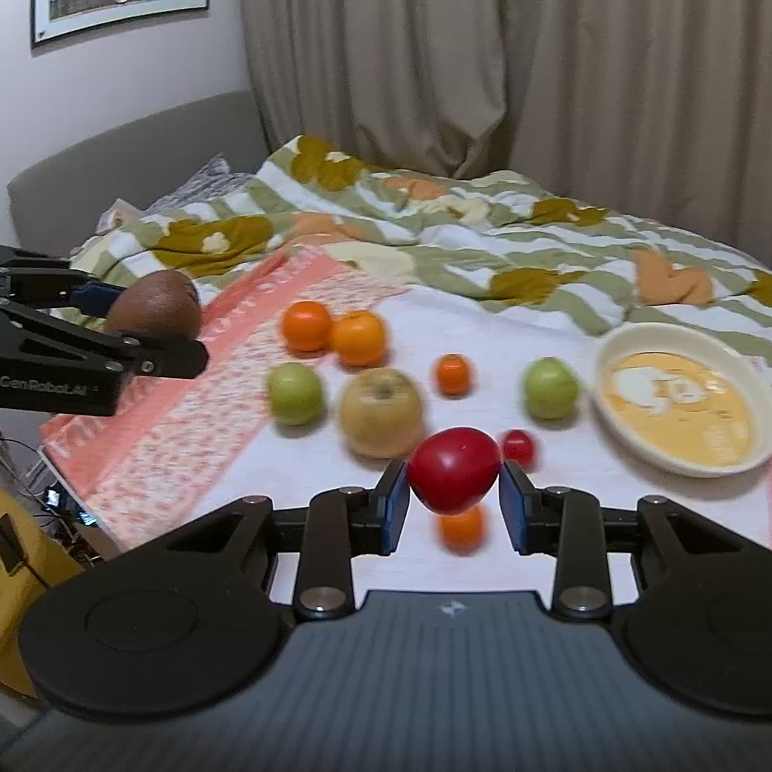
Which of the glossy red tomato @ (452, 467) or the green apple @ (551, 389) would a ball rolled straight from the camera at constant speed take longer to hit, if aimed at each in turn?
=> the green apple
Held at the same distance in front of a wrist camera, which would block more of the view, the green apple or the glossy red tomato @ (452, 467)?
=> the green apple
Is the smooth red tomato @ (519, 446)'s pixel x-coordinate less than half the image width?
=> no
Would the green apple need a longer hook than the glossy red tomato @ (452, 467) to pull it in to the camera?
=> yes
Photographed from the same distance, which would take up fewer pixels in the image, the glossy red tomato @ (452, 467) or the green apple?
=> the glossy red tomato
A puck slides from the green apple horizontally toward the right border of the image. Will it go over the image's central vertical line?
=> no
